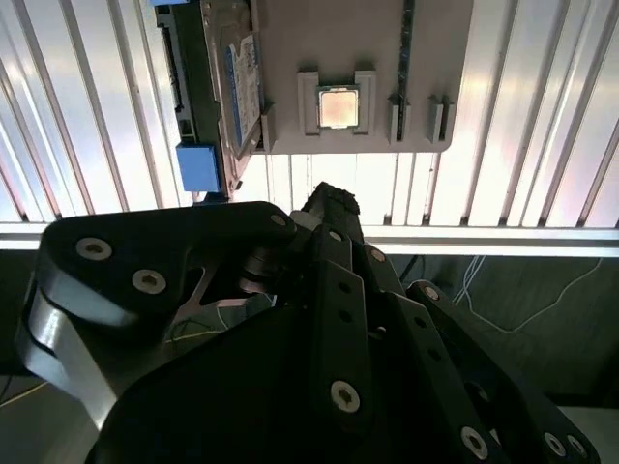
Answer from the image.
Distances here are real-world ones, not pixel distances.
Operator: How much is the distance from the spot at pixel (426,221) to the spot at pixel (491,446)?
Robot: 35.3 cm
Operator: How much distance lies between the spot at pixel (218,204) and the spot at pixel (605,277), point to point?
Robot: 180.4 cm
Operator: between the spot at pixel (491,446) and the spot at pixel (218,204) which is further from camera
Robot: the spot at pixel (218,204)
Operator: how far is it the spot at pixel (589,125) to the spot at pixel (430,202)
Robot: 15.3 cm
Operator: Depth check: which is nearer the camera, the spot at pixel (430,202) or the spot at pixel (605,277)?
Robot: the spot at pixel (430,202)
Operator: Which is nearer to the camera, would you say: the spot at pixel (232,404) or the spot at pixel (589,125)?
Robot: the spot at pixel (232,404)
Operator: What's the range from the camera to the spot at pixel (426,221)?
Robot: 40.7 cm
